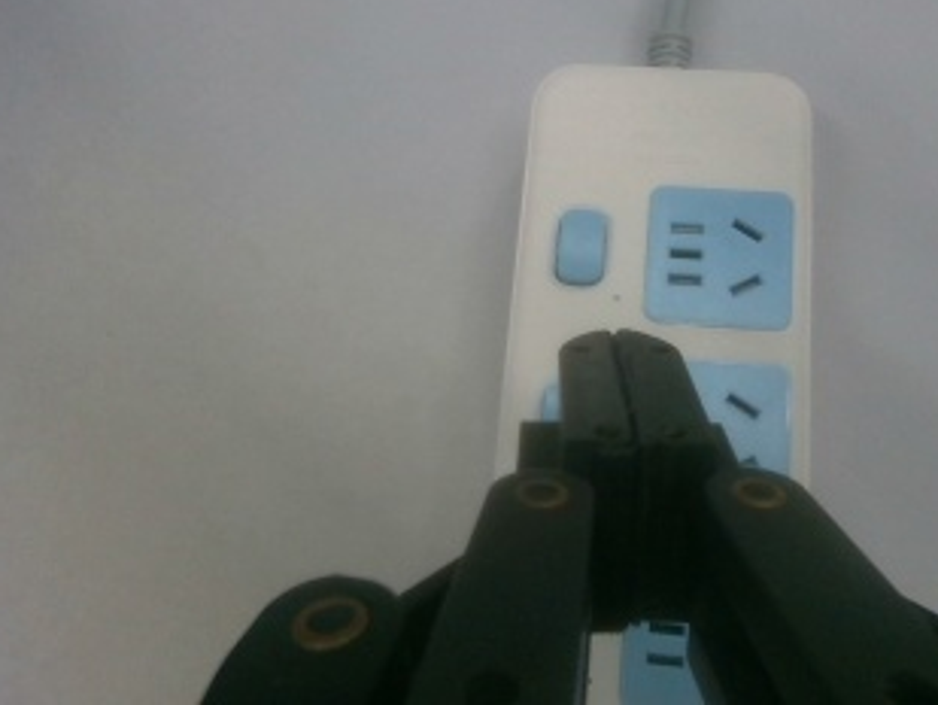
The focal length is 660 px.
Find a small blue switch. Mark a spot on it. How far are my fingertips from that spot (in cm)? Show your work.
Where the fingertips would meet: at (606, 378), depth ~ 11.2 cm
Small blue switch: at (581, 244), depth ~ 15.8 cm
Forward = object depth - fingertip depth = 15.8 - 11.2 = 4.6 cm
Right of the fingertips ~ -0.2 cm
Down from the fingertips ~ -2.9 cm
Distance = sqrt(forward**2 + right**2 + down**2) = sqrt(4.6**2 + (-0.2)**2 + (-2.9)**2) = 5.4 cm
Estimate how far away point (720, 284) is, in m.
0.15
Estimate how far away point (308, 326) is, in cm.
19.1
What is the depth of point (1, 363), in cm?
19.4
